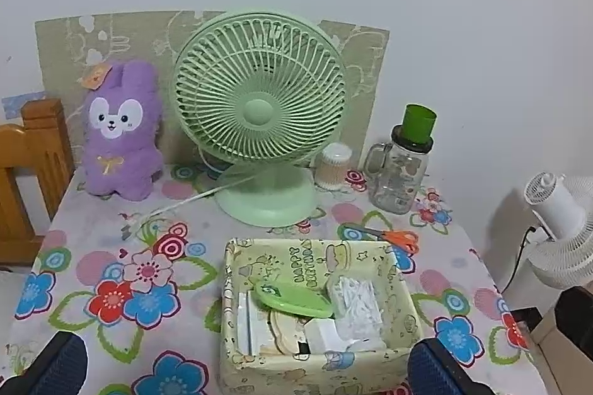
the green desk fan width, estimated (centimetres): 21.3
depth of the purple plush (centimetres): 59.2
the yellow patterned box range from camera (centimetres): 46.1
